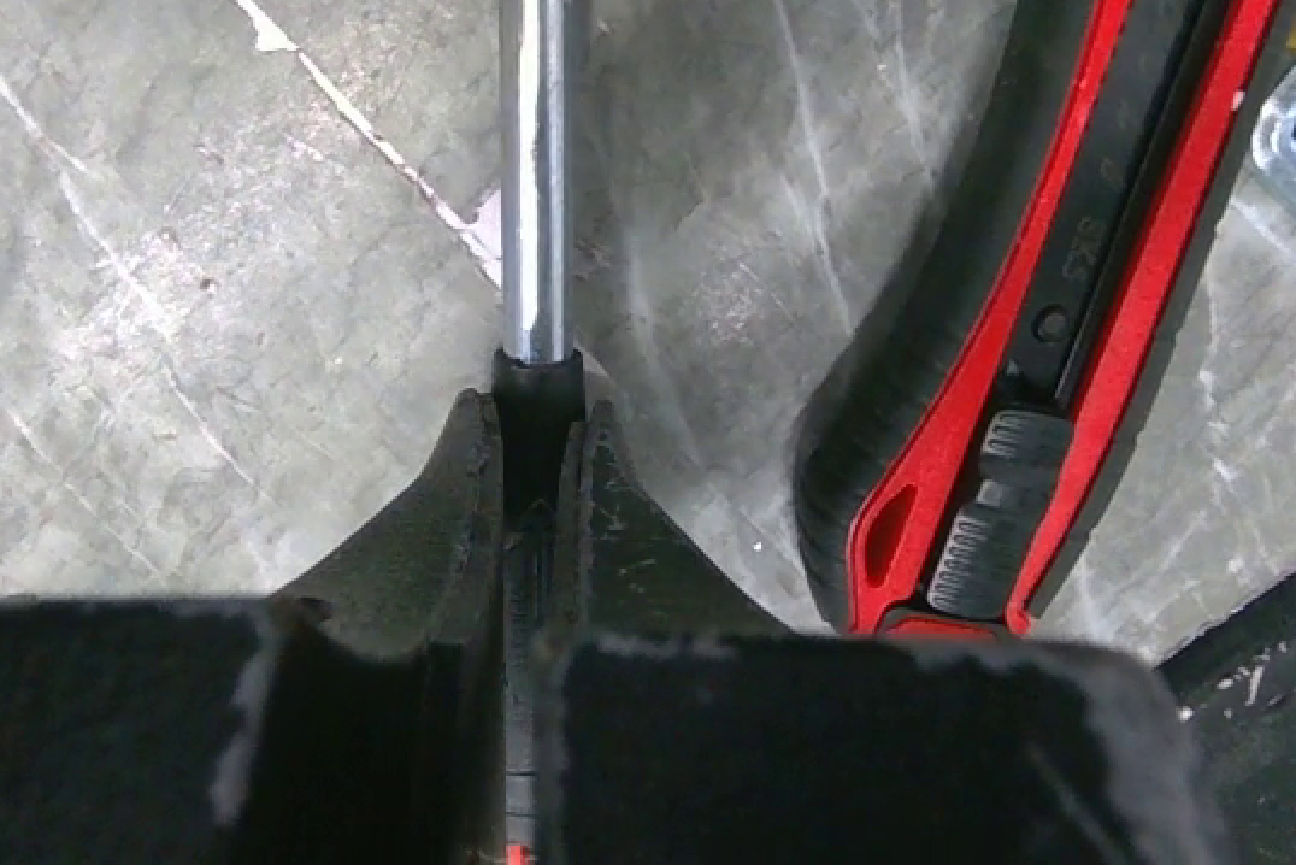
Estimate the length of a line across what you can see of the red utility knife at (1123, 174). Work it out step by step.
Real size ≈ 3.3 cm
Edges: (983, 113), (1217, 215)
Size in the image = √((1217 − 983)² + (215 − 113)²) = 255 px
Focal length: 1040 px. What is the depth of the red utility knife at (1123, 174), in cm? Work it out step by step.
Distance from the camera = focal length × real size / size in the image = 1040 × 3.3 / 255 = 13.5 cm
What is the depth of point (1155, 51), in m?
0.133
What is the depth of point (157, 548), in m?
0.164
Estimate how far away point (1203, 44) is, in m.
0.131
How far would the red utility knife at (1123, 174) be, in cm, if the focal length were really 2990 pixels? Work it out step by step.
Distance from the camera = focal length × real size / size in the image = 2990 × 3.3 / 255 = 38.7 cm
